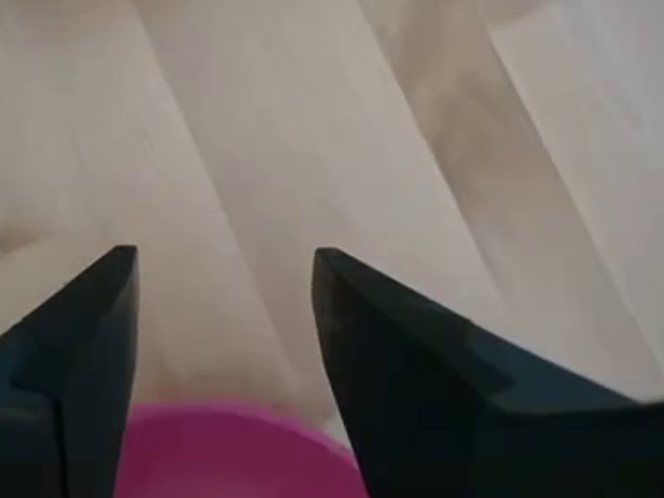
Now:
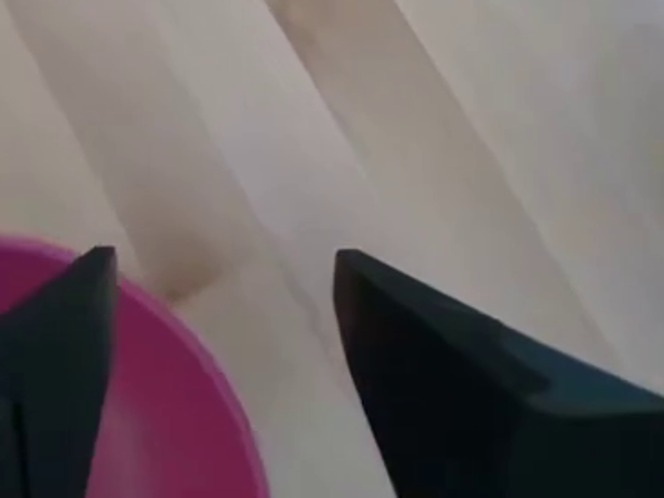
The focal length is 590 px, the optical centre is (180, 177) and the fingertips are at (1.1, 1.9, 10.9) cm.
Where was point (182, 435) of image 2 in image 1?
out of view
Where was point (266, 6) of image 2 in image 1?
[424, 139]
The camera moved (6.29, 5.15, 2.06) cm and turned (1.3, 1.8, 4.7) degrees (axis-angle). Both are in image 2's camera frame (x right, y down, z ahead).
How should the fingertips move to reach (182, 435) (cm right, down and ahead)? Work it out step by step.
Match in image 1: out of view, so can't triangulate
Estimated depth ≈ 19.1 cm
Right of the camera = (x - centre x) * depth / focal length = (182 - 180) * 19.1 / 590 = 0.1 cm
Down from the camera = (y - centre y) * depth / focal length = (435 - 177) * 19.1 / 590 = 8.4 cm
From the fingertips = (right, down, depth) - fingertips = (0.1, 8.4, 19.1) - (1.1, 1.9, 10.9) = (-1.0, 6.5, 8.2) cm
Between the fingers? no
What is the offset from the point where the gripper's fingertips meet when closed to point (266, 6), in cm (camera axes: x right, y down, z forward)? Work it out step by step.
Match in image 1: (424, 139)
Lens distortion: small
Without the rotation = (424, 139) rotated by (-1.3, -1.8, -4.7) degrees = (399, 134)
Disparity in x = 399 - 266 = 133 px
Pixels from centre = 399 - 180 = 219 px
Depth = (focal length * move right - pixels from centre * move ahead) / disparity = (590 * 6.29 - 219 * 2.06) / 133 = (3711.1 - 451.14) / 133 = 3259.96 / 133 = 24.5 cm
Right of the camera = (x - centre x) * depth / focal length = (266 - 180) * 24.5 / 590 = 3.6 cm
Down from the camera = (y - centre y) * depth / focal length = (6 - 177) * 24.5 / 590 = -7.1 cm
From the fingertips = (right, down, depth) - fingertips = (3.6, -7.1, 24.5) - (1.1, 1.9, 10.9) = (2.5, -9.0, 13.6) cm
Between the fingers? no
